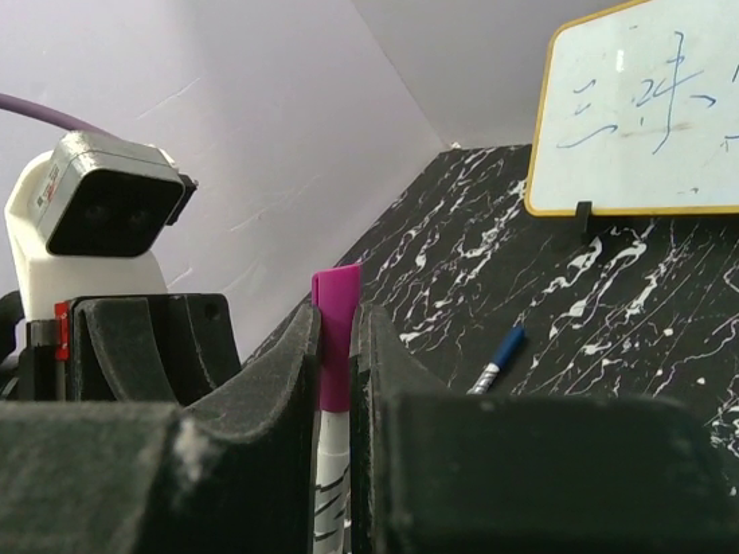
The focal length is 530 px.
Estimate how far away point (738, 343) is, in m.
0.345
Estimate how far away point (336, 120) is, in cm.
81.2
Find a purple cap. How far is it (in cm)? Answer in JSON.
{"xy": [336, 289], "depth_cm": 14.2}
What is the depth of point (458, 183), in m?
0.762
